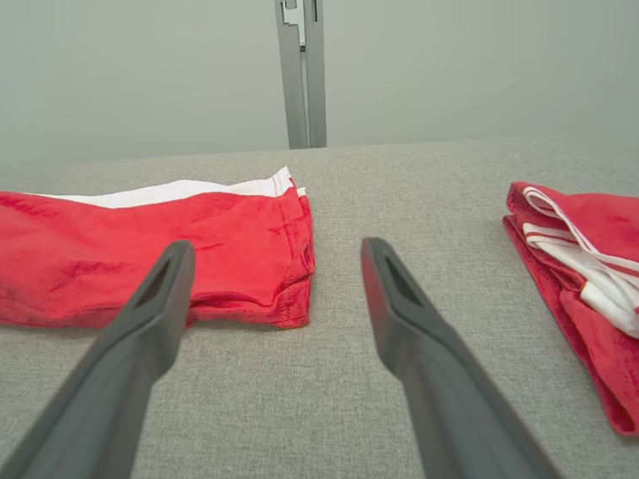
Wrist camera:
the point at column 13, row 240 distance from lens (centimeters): 26.5
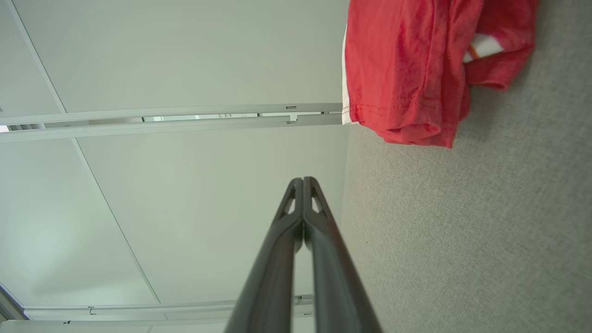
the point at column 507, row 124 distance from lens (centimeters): 14.0
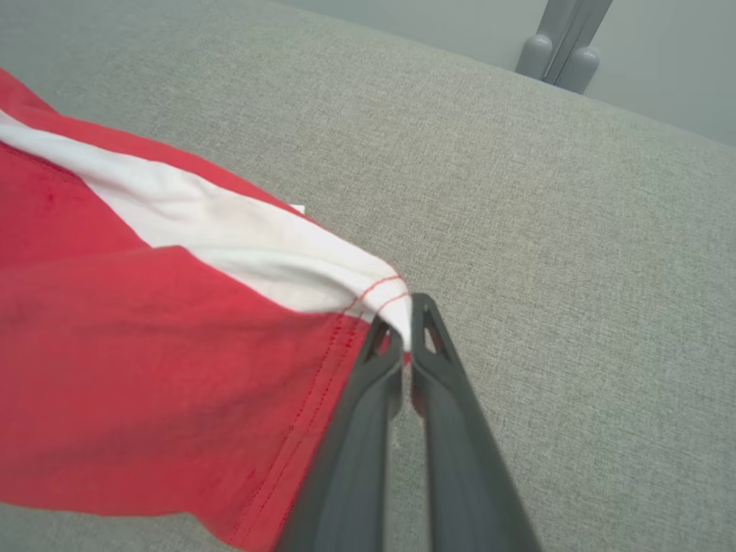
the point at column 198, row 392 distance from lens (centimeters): 16.7
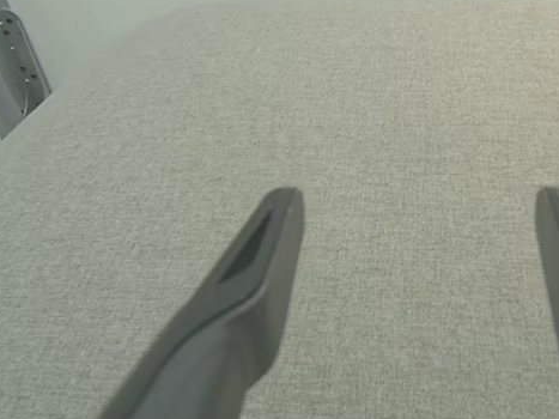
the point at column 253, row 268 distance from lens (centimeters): 8.9
